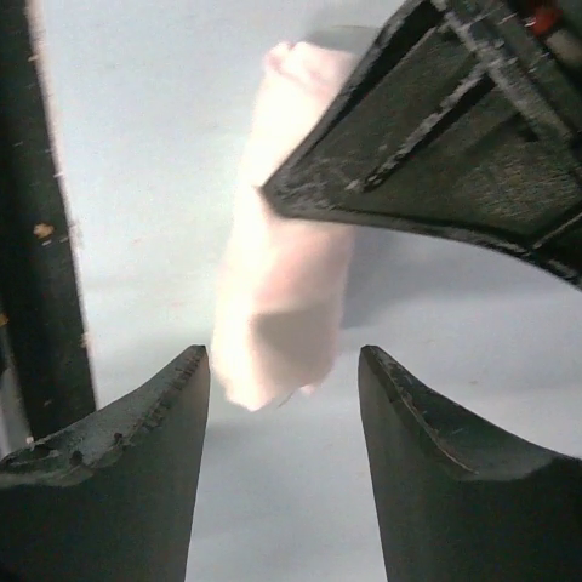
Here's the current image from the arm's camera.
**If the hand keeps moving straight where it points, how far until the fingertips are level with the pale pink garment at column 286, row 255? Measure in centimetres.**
That'd be 3.6 cm.

